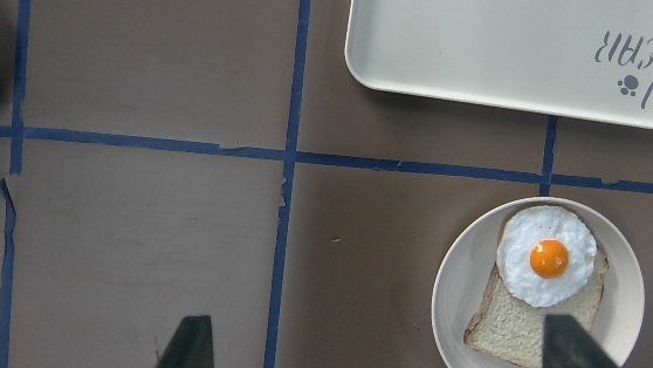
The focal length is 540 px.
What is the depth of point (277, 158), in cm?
49.3
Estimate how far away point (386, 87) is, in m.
0.486
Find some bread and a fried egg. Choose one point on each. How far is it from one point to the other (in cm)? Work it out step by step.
Bread: at (506, 331), depth ≈ 49.7 cm
Fried egg: at (547, 249), depth ≈ 47.9 cm
Offset across the image ≈ 8.4 cm
Depth offset = 49.7 − 47.9 = 1.8 cm
Straight-line distance = √(offset across the image² + depth offset²) = √(8.4² + 1.8²) = 8.6 cm
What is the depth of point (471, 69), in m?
0.496
